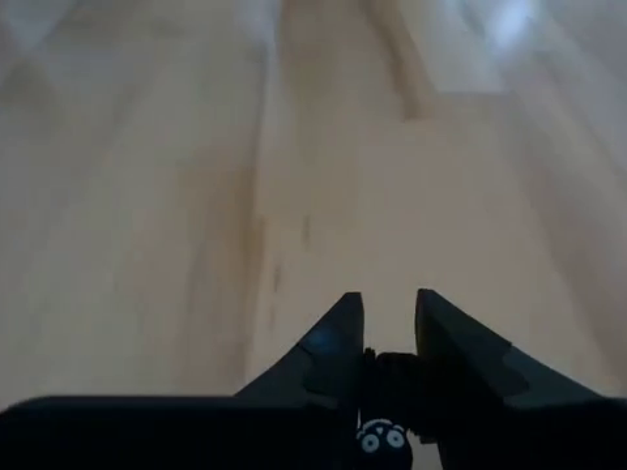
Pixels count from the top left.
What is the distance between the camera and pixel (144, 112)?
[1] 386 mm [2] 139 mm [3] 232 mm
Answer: 3
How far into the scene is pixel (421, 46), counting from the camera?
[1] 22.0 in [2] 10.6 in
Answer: 2
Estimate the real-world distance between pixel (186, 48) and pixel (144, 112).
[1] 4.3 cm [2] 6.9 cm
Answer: 2
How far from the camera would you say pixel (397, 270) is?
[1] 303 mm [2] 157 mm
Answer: 2
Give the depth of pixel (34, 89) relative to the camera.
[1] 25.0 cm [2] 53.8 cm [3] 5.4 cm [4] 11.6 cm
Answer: 1
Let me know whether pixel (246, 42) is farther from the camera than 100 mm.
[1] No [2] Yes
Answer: 2
